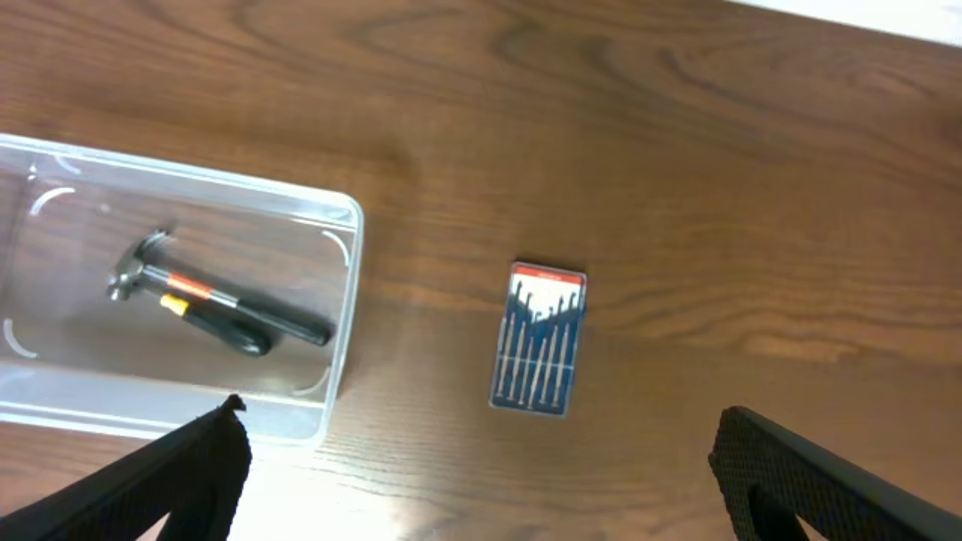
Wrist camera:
### From the fingertips, how far forward (along the gripper axis) is the container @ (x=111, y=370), in centimetres? Leave out the unit.
26.5

### Please say if the container is on the left or right of the tool.
left

